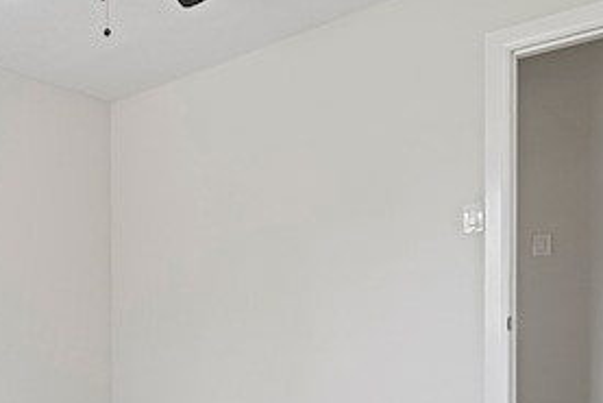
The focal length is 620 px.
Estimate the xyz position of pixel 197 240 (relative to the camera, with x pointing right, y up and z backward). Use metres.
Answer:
(-0.64, -0.24, -3.71)

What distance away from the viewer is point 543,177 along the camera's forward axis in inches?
150

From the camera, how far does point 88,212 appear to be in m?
3.98

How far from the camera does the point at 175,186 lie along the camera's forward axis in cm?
385

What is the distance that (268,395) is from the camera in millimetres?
3293

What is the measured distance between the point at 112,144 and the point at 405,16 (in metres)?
2.07

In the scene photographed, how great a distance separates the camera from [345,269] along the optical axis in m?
3.15

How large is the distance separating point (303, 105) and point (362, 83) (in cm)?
32

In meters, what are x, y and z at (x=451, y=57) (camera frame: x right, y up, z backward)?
(0.59, 0.58, -3.01)

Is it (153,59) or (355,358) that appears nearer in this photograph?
(355,358)

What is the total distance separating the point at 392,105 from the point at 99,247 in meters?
2.09

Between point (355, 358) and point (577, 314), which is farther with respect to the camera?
point (577, 314)

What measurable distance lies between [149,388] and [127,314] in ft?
1.72

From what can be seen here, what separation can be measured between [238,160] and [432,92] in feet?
3.58

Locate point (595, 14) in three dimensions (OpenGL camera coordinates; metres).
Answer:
(1.02, 0.65, -2.73)

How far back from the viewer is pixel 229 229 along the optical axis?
359 cm

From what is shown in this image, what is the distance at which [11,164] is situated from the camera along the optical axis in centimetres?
350

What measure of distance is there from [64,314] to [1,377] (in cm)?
60

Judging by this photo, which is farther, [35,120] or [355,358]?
[35,120]

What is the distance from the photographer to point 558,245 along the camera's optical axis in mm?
3728

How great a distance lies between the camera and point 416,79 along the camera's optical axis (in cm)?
309
